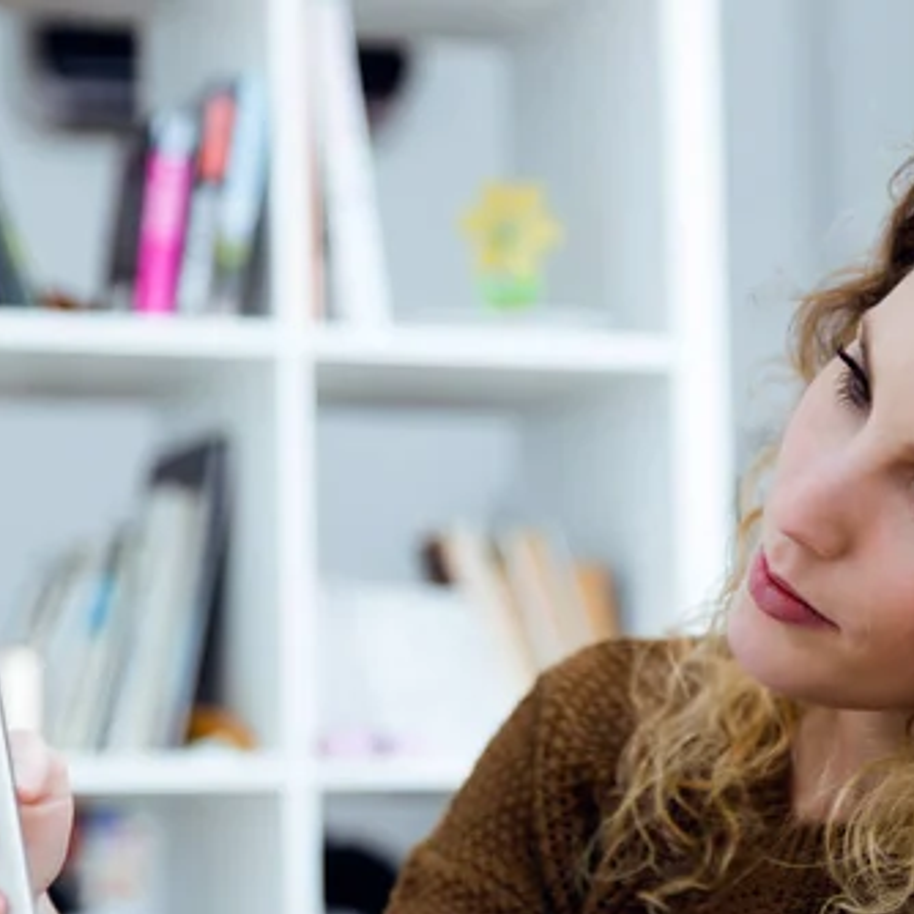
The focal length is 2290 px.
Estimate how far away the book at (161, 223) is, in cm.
245.1
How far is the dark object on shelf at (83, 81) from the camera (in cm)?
275.6
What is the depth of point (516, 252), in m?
2.588
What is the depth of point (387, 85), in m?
2.895
